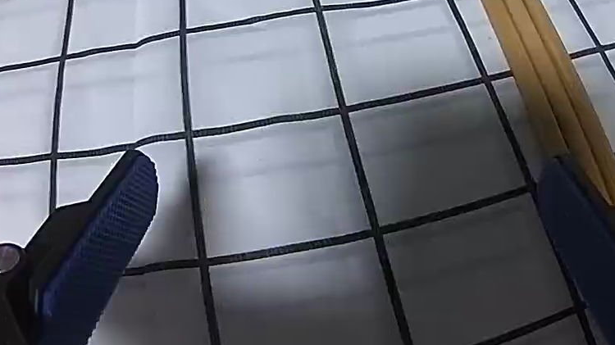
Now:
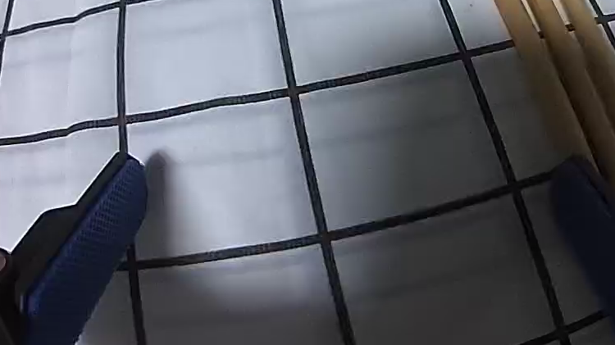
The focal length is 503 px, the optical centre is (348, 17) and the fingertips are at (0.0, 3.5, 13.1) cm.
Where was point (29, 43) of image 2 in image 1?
[90, 67]
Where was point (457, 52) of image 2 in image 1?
[480, 77]
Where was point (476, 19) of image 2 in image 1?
[493, 50]
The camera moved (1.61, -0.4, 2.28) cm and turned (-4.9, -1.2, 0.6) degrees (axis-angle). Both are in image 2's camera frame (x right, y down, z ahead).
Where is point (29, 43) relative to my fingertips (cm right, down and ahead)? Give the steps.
Match in image 1: (90, 67)
Lens distortion: too large to triangulate
Depth by eye ≈ 13.7 cm
Right of the camera ≈ -10.2 cm
Down from the camera ≈ 0.8 cm
From the fingertips = (right, down, depth) − fingertips = (-10.2, 0.8, 13.7) − (0.0, 3.5, 13.1) = (-10.2, -2.7, 0.6) cm
Would the fingertips close on that exact spot? no
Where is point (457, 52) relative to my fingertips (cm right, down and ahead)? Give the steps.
Match in image 1: (480, 77)
Lens distortion: small
Without the rotation = (480, 77) rotated by (4.9, 1.2, -0.6) degrees = (491, 32)
Disparity in x = 491 − 457 = 34 px
Pixels from centre = 491 − 348 = 143 px
Depth = (focal length × move right − pixels from centre × move ahead) ÷ disparity = (503 × 1.61 − 143 × 2.28) ÷ 34 = (809.83 − 326.04) ÷ 34 = 483.79 ÷ 34 = 14.2 cm
Right of the camera = (x − centre x) × depth ÷ focal length = (457 − 348) × 14.2 ÷ 503 = 3.1 cm
Down from the camera = (y − centre y) × depth ÷ focal length = (52 − 17) × 14.2 ÷ 503 = 1.0 cm
From the fingertips = (right, down, depth) − fingertips = (3.1, 1.0, 14.2) − (0.0, 3.5, 13.1) = (3.1, -2.5, 1.1) cm
Would the fingertips close on that exact spot? no
